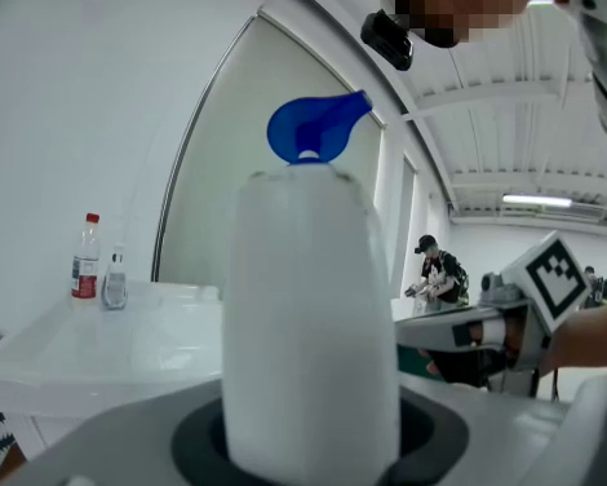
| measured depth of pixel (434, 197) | 117.2 inches. |
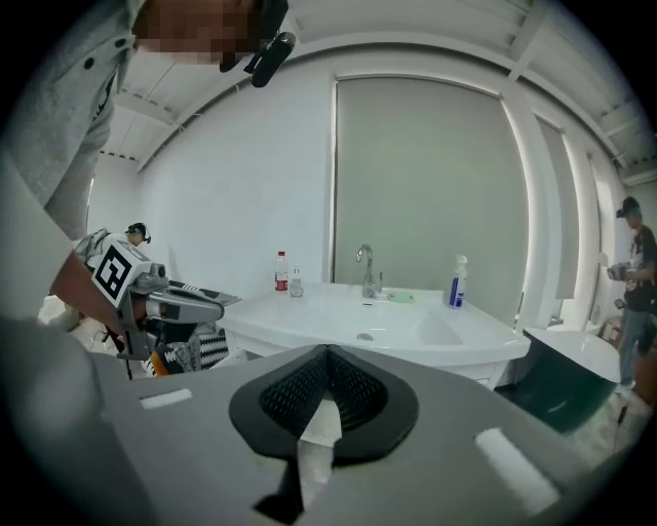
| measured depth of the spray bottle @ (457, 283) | 22.5 inches. |
